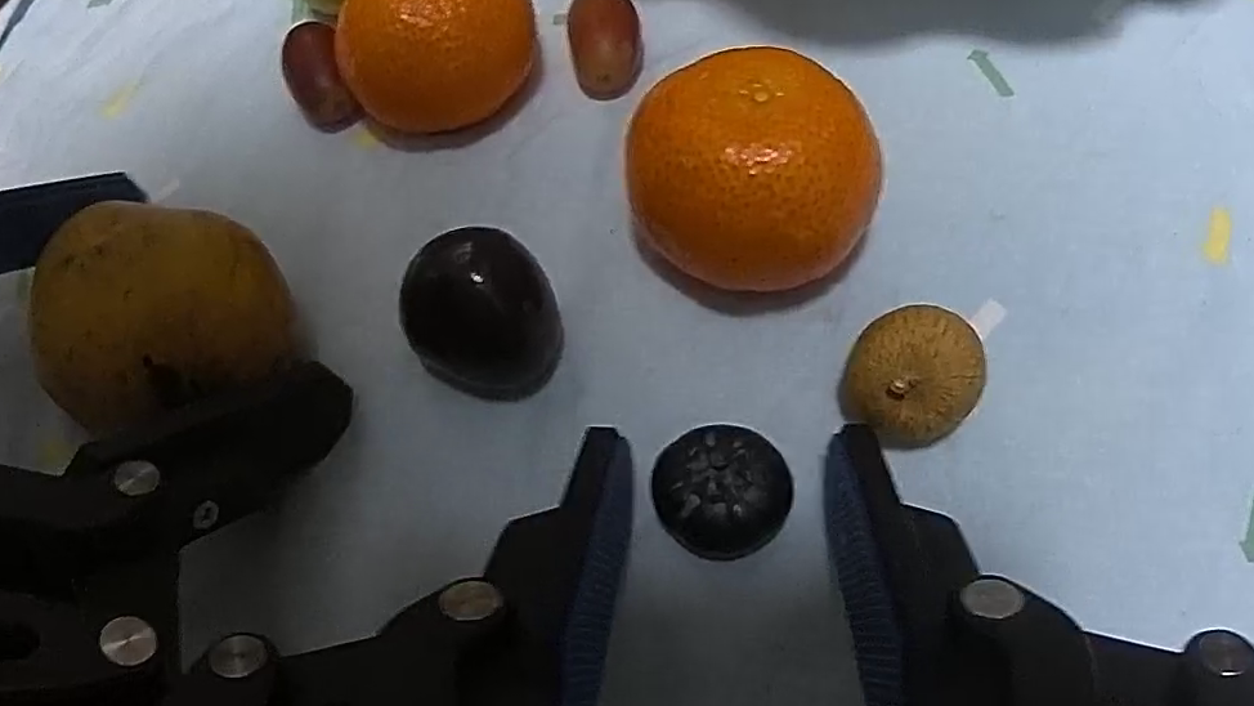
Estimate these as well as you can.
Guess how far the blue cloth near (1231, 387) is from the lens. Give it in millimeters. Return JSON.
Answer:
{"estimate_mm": 129}
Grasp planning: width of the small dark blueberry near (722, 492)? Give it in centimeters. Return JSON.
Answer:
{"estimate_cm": 2.1}
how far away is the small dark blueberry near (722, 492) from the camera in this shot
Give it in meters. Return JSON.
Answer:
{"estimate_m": 0.113}
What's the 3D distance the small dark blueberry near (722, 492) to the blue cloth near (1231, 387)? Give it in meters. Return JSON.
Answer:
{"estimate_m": 0.099}
